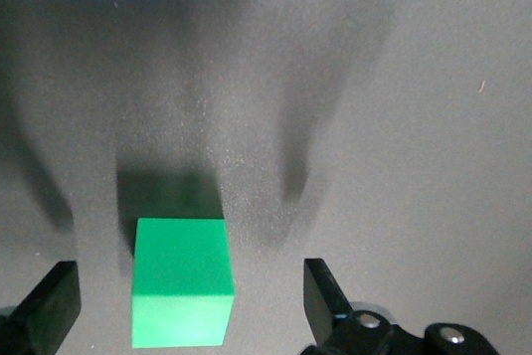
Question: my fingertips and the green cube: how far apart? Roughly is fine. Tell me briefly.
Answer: 3 cm, roughly.

